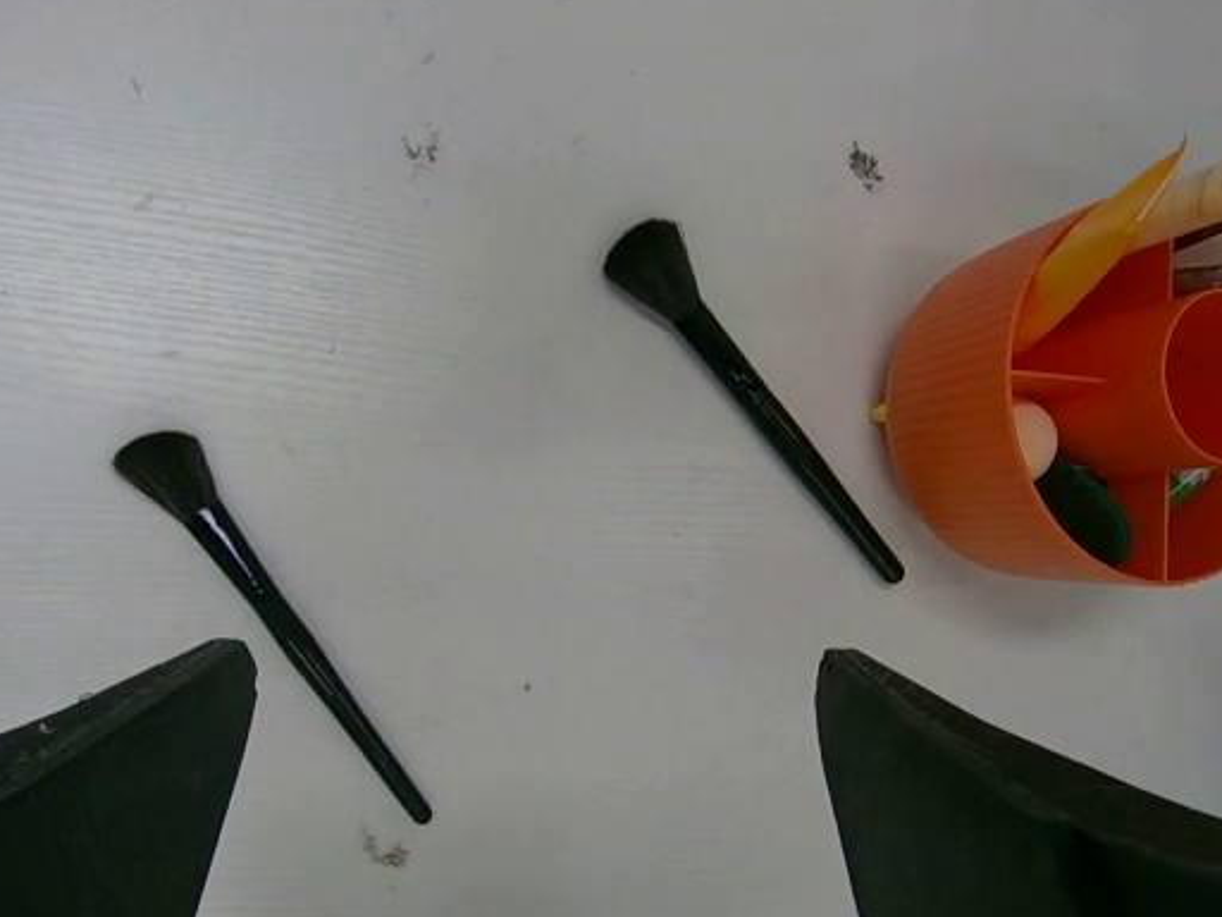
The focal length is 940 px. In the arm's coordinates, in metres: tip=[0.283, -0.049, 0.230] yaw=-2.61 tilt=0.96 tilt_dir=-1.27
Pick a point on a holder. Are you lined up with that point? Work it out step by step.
Holder: at (955, 447)
Where the gripper would land if lowered straight down: (376, 623)
Gap right in the picture ≈ 0.207 m
Gap up in the picture ≈ 0.068 m
Picture right, in the arm's axes = (cos(yaw), sin(yaw)) = (cos(-2.61), sin(-2.61)) = (-0.862, -0.507)
Picture up, in the arm's axes = (-sin(yaw), cos(yaw)) = (0.507, -0.862)
Move = gap right * picture right + gap up * picture up = 0.207 * (-0.862, -0.507) + 0.068 * (0.507, -0.862) = (-0.144, -0.164) m
New position = tip + move = (0.283, -0.049) + (-0.144, -0.164) = (0.139, -0.213) m
Length of the move = sqrt((-0.144)^2 + (-0.164)^2) = 0.218 m
Lined up (within 0.02 m)? 0.218 >= 0.02, so no
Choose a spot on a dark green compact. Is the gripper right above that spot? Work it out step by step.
Dark green compact: at (1087, 514)
Where the gripper would land if lowered straight down: (376, 623)
Gap right in the picture ≈ 0.251 m
Gap up in the picture ≈ 0.043 m
Picture right, in the arm's axes = (cos(yaw), sin(yaw)) = (cos(-2.61), sin(-2.61)) = (-0.862, -0.507)
Picture up, in the arm's axes = (-sin(yaw), cos(yaw)) = (0.507, -0.862)
Move = gap right * picture right + gap up * picture up = 0.251 * (-0.862, -0.507) + 0.043 * (0.507, -0.862) = (-0.195, -0.164) m
New position = tip + move = (0.283, -0.049) + (-0.195, -0.164) = (0.088, -0.213) m
Length of the move = sqrt((-0.195)^2 + (-0.164)^2) = 0.255 m
Lined up (within 0.02 m)? 0.255 >= 0.02, so no
